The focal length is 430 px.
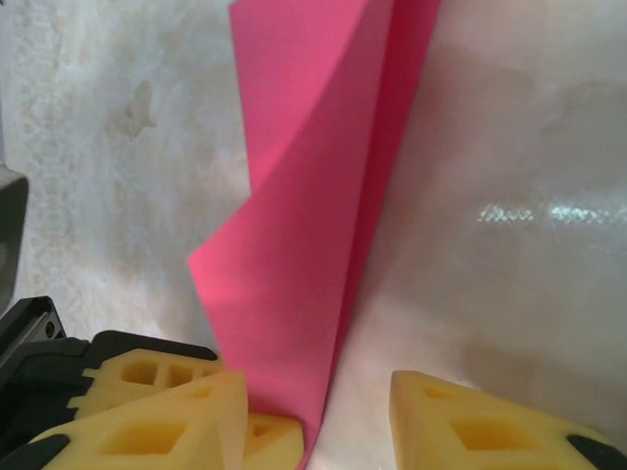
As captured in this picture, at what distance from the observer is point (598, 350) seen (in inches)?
3.09

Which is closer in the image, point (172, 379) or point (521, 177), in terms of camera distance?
point (521, 177)

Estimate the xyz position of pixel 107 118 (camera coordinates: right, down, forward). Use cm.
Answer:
(-13.1, -7.4, 26.8)

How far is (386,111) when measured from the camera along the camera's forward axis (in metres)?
0.103

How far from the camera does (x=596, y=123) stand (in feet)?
0.251

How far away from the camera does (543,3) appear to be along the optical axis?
8.2 centimetres

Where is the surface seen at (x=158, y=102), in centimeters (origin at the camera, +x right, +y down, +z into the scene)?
(-7.7, -6.6, 21.1)

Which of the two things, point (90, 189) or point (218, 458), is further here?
point (90, 189)

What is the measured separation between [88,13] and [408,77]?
27.7cm

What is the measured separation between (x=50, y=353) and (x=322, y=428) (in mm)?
86

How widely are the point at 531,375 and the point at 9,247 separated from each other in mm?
119

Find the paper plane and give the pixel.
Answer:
(307, 183)

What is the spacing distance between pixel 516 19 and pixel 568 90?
1.9 cm

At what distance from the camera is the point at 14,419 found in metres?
0.111

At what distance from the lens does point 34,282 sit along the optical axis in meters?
0.480

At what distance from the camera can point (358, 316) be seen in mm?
122

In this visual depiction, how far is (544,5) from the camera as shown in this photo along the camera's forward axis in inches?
3.22

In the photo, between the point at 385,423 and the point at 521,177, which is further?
the point at 385,423
